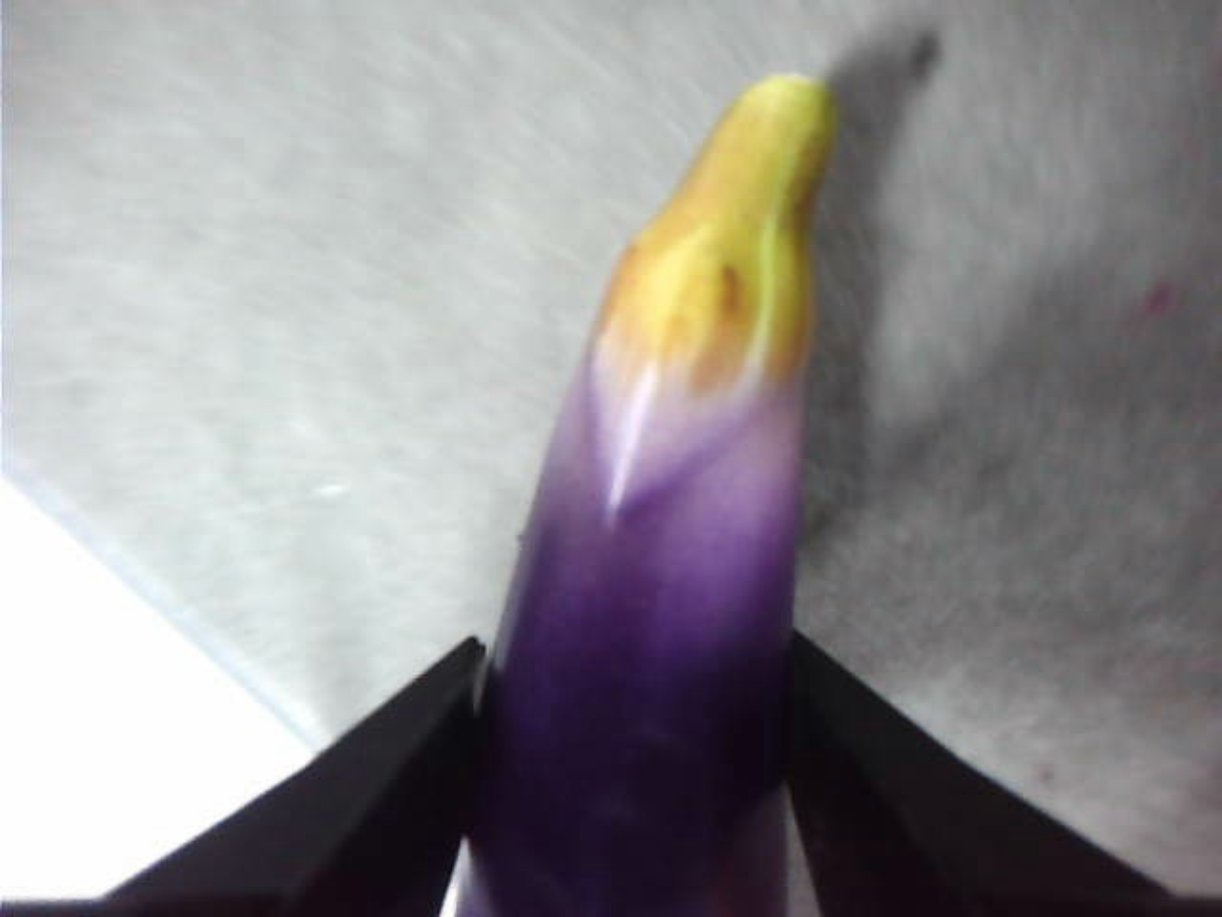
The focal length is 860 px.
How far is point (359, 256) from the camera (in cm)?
13.1
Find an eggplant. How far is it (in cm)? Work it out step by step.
Location: (671, 535)
Opposite edges: (539, 487), (798, 509)
Span in pixels = √((798 − 539)² + (509 − 487)²) = 260 px
True span ≈ 2.9 cm
Distance from the camera = focal length × true span ÷ span in pixels = 860 × 2.9 ÷ 260 = 9.6 cm
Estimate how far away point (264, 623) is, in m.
0.15
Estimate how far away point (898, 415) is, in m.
0.11
